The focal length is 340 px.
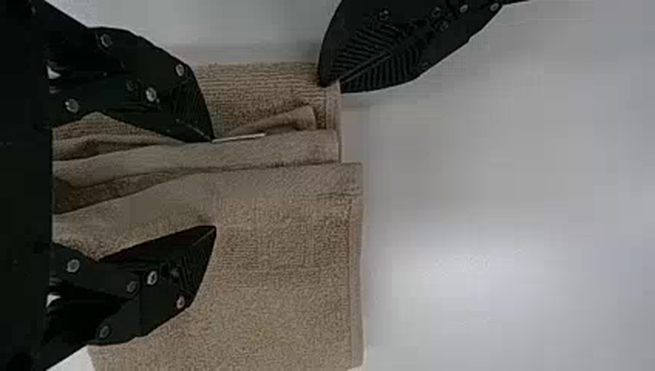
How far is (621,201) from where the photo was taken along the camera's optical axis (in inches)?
11.36

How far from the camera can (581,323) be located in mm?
326

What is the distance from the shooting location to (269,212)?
0.656ft

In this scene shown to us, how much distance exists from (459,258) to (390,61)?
175mm

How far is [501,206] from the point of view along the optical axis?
0.878ft

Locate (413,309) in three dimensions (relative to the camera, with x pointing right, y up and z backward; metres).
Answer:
(0.068, -0.106, -0.283)

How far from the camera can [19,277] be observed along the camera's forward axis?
3.47 inches

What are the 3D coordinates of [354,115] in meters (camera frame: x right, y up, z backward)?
(0.015, 0.046, -0.224)

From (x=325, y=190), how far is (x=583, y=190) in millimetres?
227

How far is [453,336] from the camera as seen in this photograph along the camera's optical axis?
30.0 centimetres

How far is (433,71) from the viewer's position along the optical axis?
225 millimetres

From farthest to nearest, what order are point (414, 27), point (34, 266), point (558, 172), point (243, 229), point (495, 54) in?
point (558, 172), point (495, 54), point (243, 229), point (414, 27), point (34, 266)

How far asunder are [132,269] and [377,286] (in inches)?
7.42

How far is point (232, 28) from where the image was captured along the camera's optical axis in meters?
0.195

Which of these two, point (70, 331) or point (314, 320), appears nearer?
point (70, 331)

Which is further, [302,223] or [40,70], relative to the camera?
[302,223]

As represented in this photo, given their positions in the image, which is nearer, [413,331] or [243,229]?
[243,229]

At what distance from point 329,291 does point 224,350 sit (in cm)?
8.3

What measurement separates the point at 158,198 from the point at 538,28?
270 millimetres

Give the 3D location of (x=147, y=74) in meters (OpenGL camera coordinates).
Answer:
(-0.076, 0.045, -0.137)

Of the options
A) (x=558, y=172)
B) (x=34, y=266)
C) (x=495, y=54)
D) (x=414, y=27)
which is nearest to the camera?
(x=34, y=266)

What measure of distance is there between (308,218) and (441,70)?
0.133 metres

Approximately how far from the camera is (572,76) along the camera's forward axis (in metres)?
0.244
